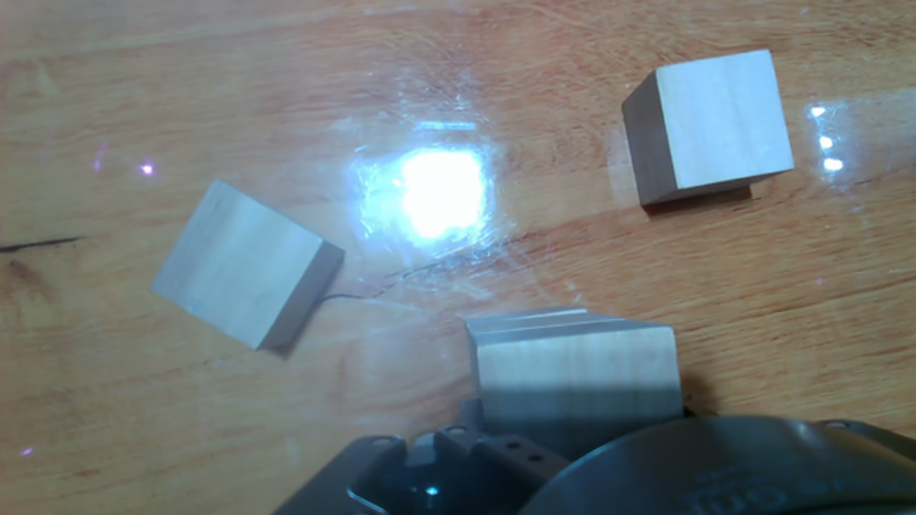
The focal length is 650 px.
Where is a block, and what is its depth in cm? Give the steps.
Location: (249, 266)
Edges: (183, 232), (311, 308)
Apparent size = sqrt((311 - 183)**2 + (308 - 232)**2) = 149 px
Real size ~ 7.5 cm
Distance = focal length * real size / apparent size = 650 * 7.5 / 149 = 32.7 cm
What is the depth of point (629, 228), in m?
0.369
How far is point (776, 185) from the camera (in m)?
0.373
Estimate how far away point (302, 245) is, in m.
0.304
